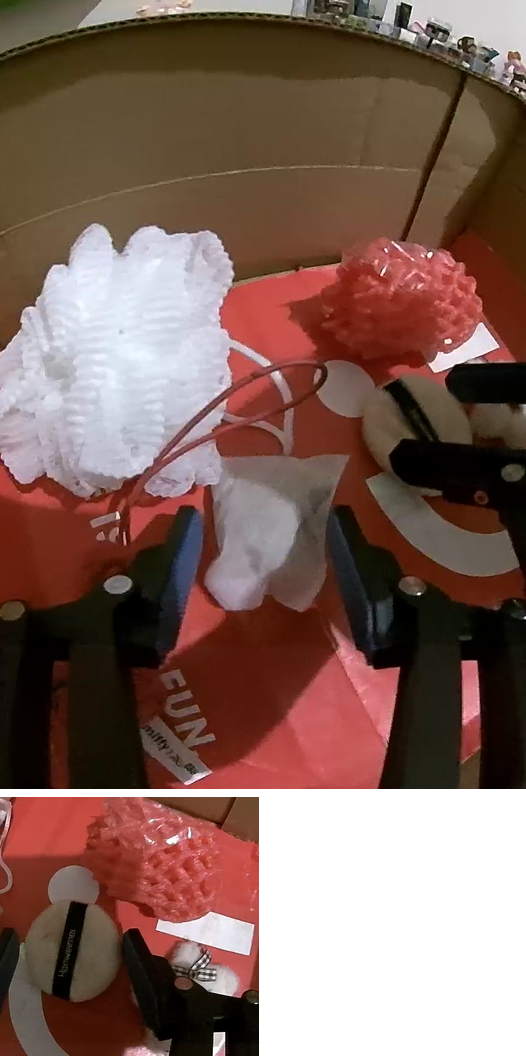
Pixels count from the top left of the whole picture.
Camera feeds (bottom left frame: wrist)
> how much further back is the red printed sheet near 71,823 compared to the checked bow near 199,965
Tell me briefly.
About 2.5 centimeters.
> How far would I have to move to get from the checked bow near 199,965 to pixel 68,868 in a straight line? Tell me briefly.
Close to 9.9 centimeters.
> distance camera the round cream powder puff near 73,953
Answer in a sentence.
The round cream powder puff near 73,953 sits about 12.9 centimeters away.
